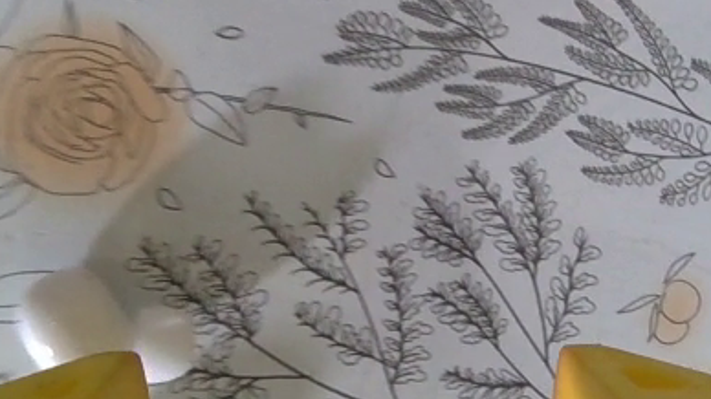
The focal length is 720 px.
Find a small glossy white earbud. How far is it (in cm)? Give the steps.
Location: (72, 319)
Opposite edges: (17, 313), (193, 336)
Size in pixels = √((193 - 17)² + (336 - 313)²) = 177 px
True size ≈ 2.8 cm
Distance from the camera = focal length · true size / size in pixels = 720 · 2.8 / 177 = 11.4 cm
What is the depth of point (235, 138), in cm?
12.3
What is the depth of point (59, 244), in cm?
11.7
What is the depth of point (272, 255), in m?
0.125
